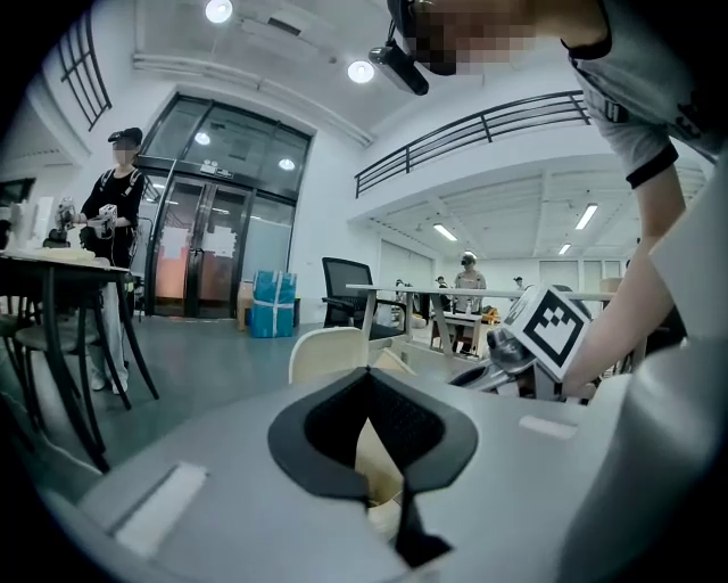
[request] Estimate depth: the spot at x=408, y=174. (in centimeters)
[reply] Approximately 260.4 centimeters
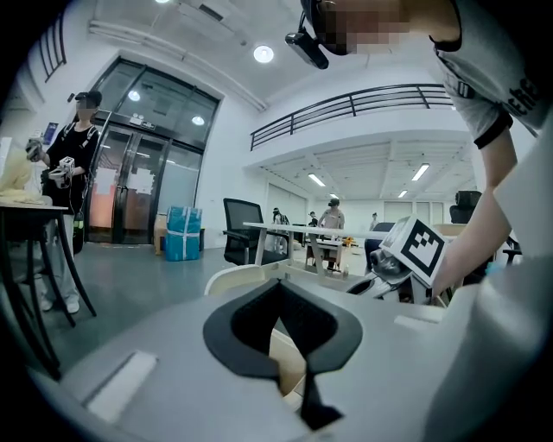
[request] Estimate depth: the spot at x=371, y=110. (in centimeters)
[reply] Approximately 179.5 centimeters
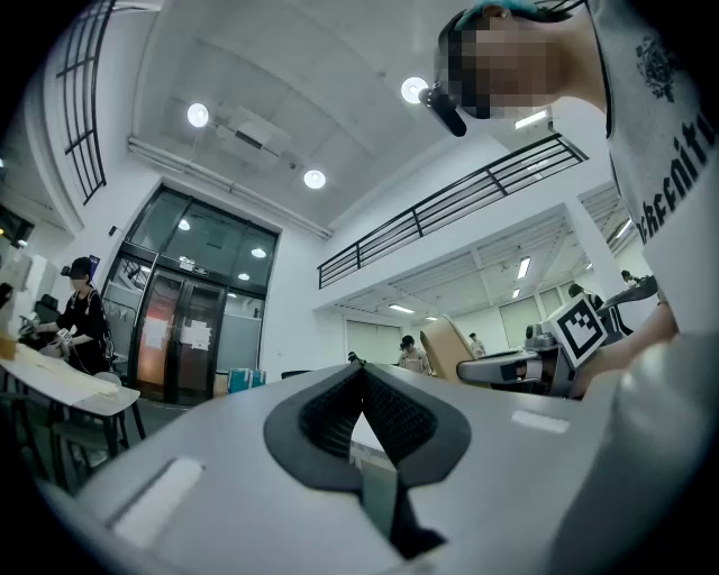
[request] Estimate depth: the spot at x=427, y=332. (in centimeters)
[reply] Approximately 24.2 centimeters
